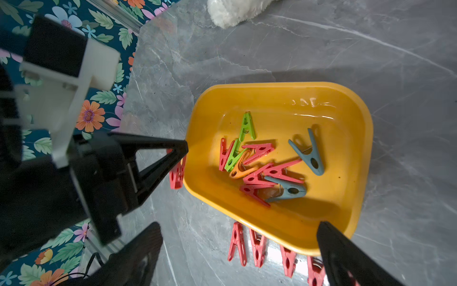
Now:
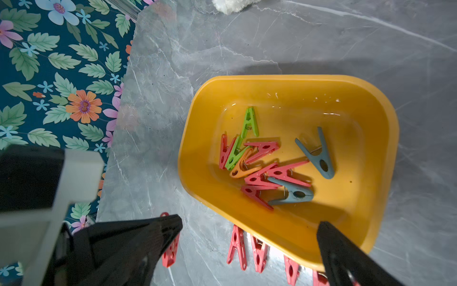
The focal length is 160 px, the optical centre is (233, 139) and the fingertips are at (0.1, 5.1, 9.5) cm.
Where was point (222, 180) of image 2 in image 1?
[222, 181]
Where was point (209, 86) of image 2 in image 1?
[209, 94]
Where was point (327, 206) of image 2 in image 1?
[319, 200]
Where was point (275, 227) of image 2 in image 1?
[273, 222]
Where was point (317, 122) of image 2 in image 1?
[308, 124]
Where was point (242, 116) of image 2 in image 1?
[240, 121]
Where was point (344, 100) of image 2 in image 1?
[330, 104]
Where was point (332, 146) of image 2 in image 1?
[323, 145]
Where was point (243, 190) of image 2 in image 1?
[242, 189]
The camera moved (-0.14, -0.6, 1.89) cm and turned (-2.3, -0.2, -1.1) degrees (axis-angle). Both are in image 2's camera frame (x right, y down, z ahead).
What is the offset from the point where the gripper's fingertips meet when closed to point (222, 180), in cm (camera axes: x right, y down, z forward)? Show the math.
Match in image 1: (222, 181)
Lens distortion: small
Without the rotation = (222, 181) rotated by (2.3, 0.2, 1.1) degrees = (222, 174)
Parallax in y = 174 - 180 = -6 px, too small to triangulate
Estimated depth: about 25.7 cm
Right of the camera: about -1.8 cm
Down from the camera: about 6.1 cm
From the fingertips = (right, down, depth) - fingertips = (-1.8, 6.1, 25.7) - (0.1, 5.1, 9.5) = (-1.9, 1.0, 16.2) cm
Between the fingers? no
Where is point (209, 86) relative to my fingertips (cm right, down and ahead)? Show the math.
Match in image 1: (209, 94)
Lens distortion: small
Without the rotation = (209, 94) rotated by (2.3, 0.2, 1.1) degrees = (210, 87)
Parallax in x = 210 - 209 = 1 px, too small to triangulate
Estimated depth: about 23.6 cm
Right of the camera: about -3.5 cm
Down from the camera: about -7.4 cm
From the fingertips = (right, down, depth) - fingertips = (-3.5, -7.4, 23.6) - (0.1, 5.1, 9.5) = (-3.6, -12.5, 14.1) cm
Between the fingers? no
